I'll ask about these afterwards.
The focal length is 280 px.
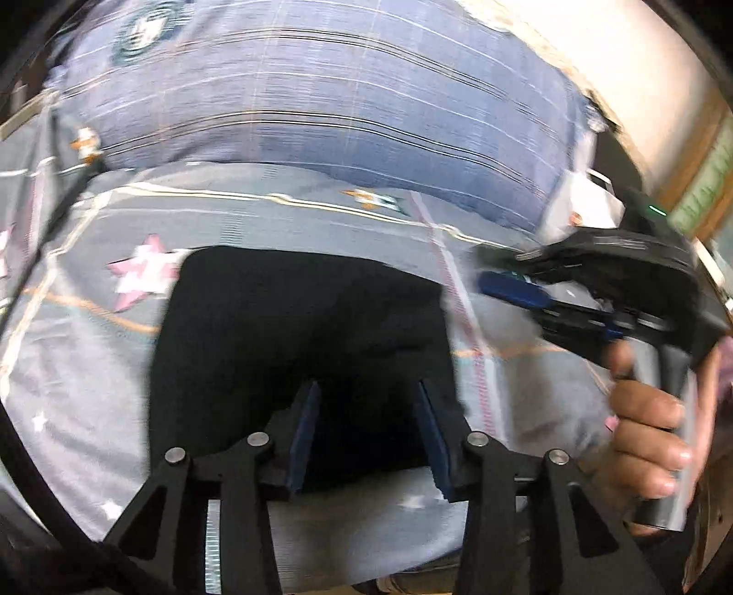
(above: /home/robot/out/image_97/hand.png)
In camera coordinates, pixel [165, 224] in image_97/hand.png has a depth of 24 centimetres.
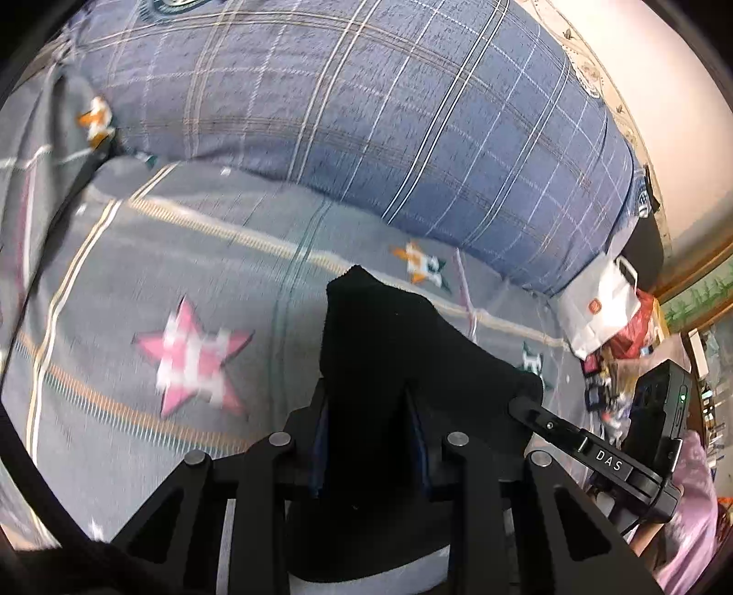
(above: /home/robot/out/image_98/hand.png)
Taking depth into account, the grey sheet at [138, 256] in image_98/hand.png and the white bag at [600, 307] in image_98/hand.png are 80 centimetres apart.
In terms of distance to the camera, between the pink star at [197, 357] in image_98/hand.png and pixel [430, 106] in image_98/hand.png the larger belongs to pixel [430, 106] in image_98/hand.png.
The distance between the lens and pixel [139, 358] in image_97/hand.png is 16 centimetres.
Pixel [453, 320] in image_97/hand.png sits 28 centimetres from the camera.
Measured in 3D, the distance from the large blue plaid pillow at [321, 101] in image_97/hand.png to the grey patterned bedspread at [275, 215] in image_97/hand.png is 23 centimetres.
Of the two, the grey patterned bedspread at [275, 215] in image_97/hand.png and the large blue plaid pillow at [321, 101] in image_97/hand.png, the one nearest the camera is the grey patterned bedspread.
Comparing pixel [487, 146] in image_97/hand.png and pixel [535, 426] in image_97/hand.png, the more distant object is pixel [487, 146] in image_97/hand.png.
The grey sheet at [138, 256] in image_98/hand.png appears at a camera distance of 20 centimetres.
